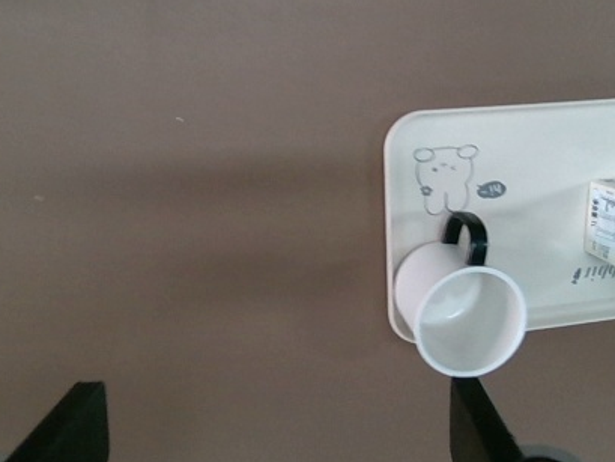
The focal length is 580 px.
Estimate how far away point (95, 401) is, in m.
0.143
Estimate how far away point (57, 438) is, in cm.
12.2
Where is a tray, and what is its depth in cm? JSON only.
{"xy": [513, 164], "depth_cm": 53.7}
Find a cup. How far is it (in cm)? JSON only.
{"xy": [462, 309], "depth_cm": 55.9}
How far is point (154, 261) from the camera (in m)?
0.503
